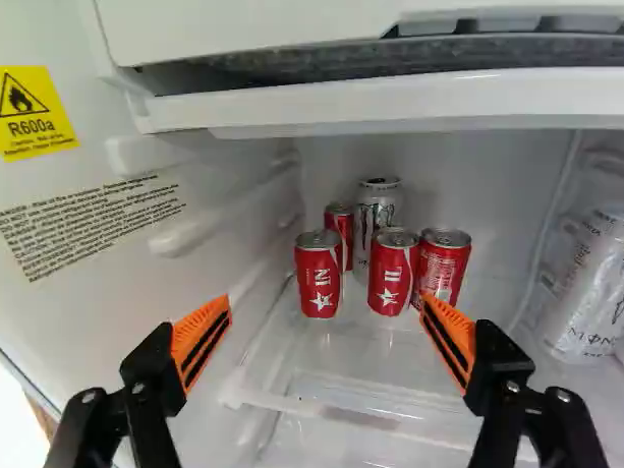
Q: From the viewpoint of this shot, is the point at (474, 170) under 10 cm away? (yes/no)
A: no
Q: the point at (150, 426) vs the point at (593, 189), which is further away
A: the point at (593, 189)
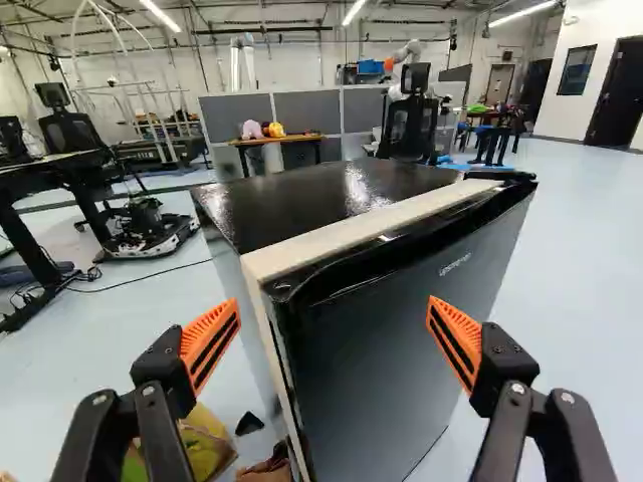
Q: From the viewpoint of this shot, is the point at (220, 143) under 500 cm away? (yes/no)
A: yes
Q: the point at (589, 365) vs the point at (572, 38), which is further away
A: the point at (572, 38)
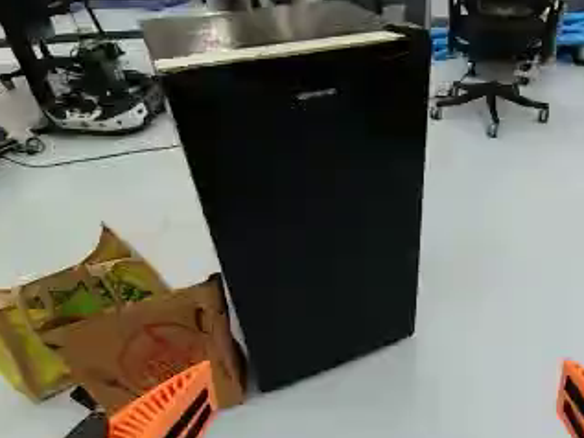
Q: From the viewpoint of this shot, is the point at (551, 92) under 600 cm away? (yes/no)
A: yes
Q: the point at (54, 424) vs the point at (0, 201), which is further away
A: the point at (0, 201)
